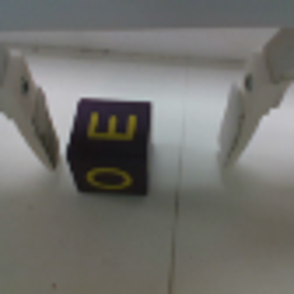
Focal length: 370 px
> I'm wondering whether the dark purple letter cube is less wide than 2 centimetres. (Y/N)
N
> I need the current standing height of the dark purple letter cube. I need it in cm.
3.5 centimetres
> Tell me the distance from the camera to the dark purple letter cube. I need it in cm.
16.3 centimetres
